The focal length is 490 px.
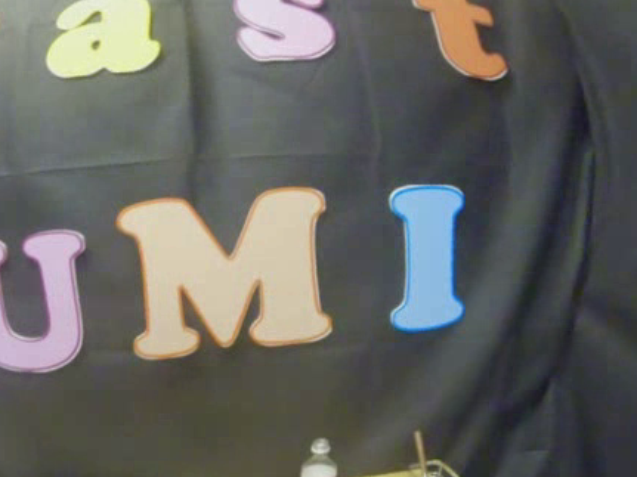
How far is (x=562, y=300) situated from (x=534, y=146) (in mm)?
394

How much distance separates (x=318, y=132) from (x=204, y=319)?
0.446 meters

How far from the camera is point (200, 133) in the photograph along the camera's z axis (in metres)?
0.816

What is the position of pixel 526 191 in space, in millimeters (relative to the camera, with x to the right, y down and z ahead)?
(483, -137, 1006)

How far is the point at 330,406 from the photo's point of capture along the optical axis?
0.874m

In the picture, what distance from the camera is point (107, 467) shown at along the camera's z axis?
74.6 cm

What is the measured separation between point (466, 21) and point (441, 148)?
1.324 feet

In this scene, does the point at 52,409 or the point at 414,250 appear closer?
the point at 52,409

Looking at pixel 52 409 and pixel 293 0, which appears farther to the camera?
pixel 293 0

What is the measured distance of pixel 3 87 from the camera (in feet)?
2.330

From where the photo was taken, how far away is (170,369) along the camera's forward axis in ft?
2.581

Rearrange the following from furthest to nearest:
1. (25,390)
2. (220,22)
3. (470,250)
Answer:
1. (470,250)
2. (220,22)
3. (25,390)

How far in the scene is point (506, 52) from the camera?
40.18 inches

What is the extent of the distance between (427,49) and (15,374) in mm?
1134

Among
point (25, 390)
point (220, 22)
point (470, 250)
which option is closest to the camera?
point (25, 390)

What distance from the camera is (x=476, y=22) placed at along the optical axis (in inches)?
39.49

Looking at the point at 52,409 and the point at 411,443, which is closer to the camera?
the point at 52,409

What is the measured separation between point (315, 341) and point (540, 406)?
63.4cm

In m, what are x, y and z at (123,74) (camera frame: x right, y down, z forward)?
(-0.328, -0.359, 0.780)

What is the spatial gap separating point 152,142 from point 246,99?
0.195 meters

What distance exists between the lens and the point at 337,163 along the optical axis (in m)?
0.886

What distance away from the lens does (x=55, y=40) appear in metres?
0.741

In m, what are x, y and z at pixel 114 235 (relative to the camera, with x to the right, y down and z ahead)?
(-0.349, -0.012, 0.766)
